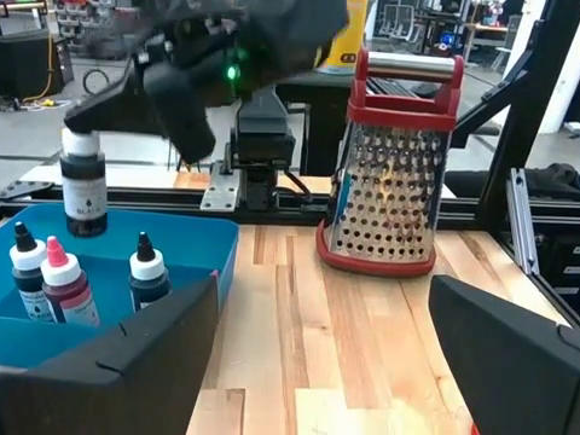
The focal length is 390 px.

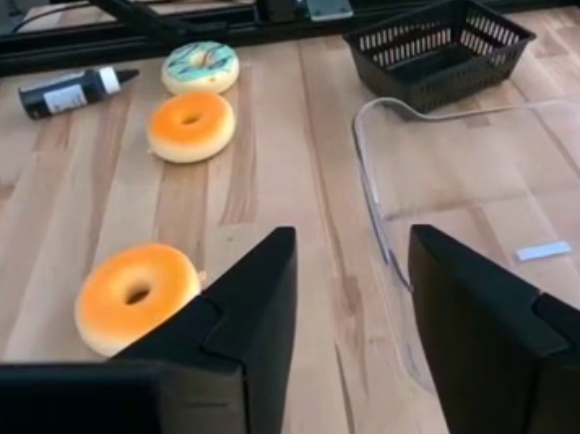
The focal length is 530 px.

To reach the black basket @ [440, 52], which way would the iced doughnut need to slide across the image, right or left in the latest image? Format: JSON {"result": "right"}
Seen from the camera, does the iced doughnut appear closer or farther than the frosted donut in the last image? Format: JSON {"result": "farther"}
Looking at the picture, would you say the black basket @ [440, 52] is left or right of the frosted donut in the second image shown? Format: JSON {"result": "right"}
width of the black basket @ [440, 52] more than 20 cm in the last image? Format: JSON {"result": false}
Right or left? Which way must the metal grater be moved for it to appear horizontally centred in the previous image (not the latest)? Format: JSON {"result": "left"}
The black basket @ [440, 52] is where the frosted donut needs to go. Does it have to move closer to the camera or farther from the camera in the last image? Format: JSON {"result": "farther"}
